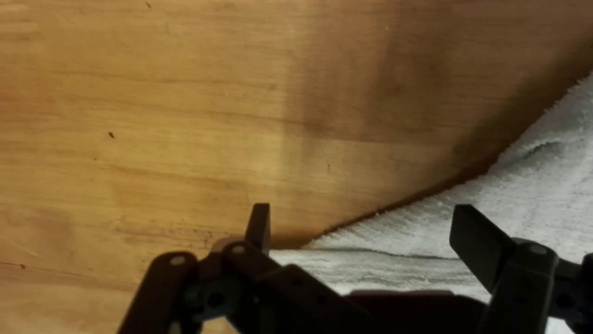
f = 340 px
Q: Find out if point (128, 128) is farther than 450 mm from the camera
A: no
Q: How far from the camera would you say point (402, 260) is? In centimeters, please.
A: 21.7 cm
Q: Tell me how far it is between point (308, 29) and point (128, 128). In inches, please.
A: 5.6 in
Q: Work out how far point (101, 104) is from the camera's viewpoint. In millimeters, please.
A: 233 mm
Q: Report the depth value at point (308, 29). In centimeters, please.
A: 18.7 cm
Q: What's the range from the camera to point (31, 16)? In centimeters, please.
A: 21.8 cm
